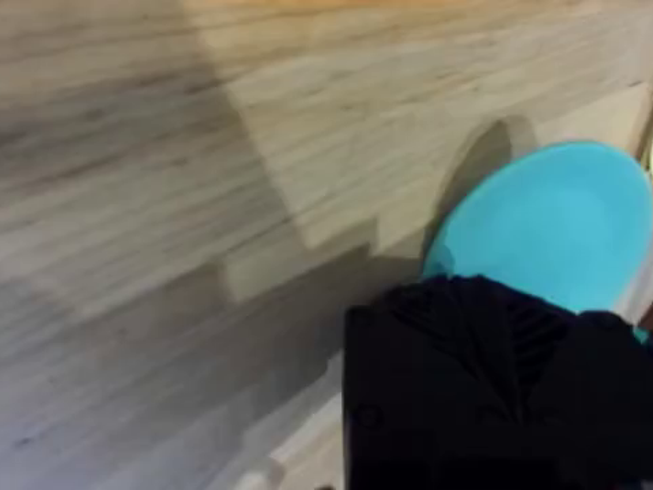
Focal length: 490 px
Q: does the plate at (551, 223) sit closer to the lens than the point at (434, 131) does
A: no
Q: I need to know which of the point at (144, 452) and the point at (128, 112) is farther from the camera.
A: Farther: the point at (144, 452)
Q: which is nearer, the point at (548, 155) or the point at (30, 218)
A: The point at (30, 218), by the look of it.
Q: How far back from the lens is the point at (192, 59) in centimeters?
A: It's roughly 10.0 cm from the lens.
Q: how far apart the plate at (551, 223) and the point at (548, 155)
Measure in centimeters.
A: That's roughly 3.0 cm.
Q: how far is it the point at (30, 218) to the point at (144, 452)
Measure in centimeters.
A: About 7.1 cm, straight-line.
Q: distance camera the point at (312, 25)
Measure in centimeters.
A: Roughly 11.9 cm.
Q: Not the pixel distance, the real one: how far is the point at (312, 25) from the point at (128, 112) in centimeters?
A: It's about 5.0 cm.
